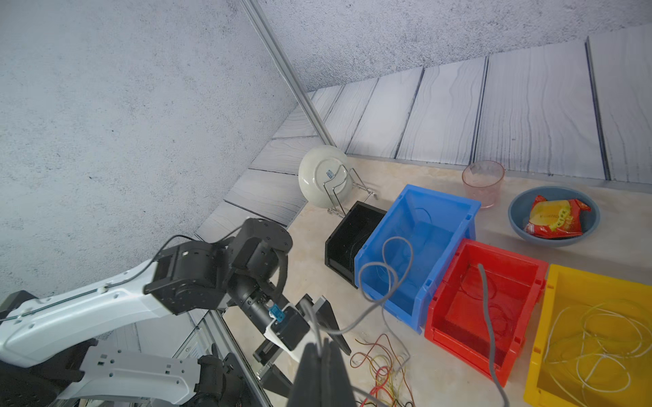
Input: Is the distance from the camera to the point at <330, 313> greater than the distance to the point at <228, 28>?
Output: nope
Input: How far into the scene is the point at <342, 163>, counting from the camera in millimeters?
Output: 650
Input: Pick the farther one: the point at <161, 363> or the point at <269, 195>.
Output: point at <269, 195>
Input: Is the gap between the camera and the point at <393, 361> smaller than 600 mm?
Output: yep
Input: From this vantage point, how far off is the point at <479, 22> in millimeters?
Output: 383
Input: Measure how far the point at <393, 361> and the point at <330, 313> are from each other. Report lengths in millimeters.
Output: 207
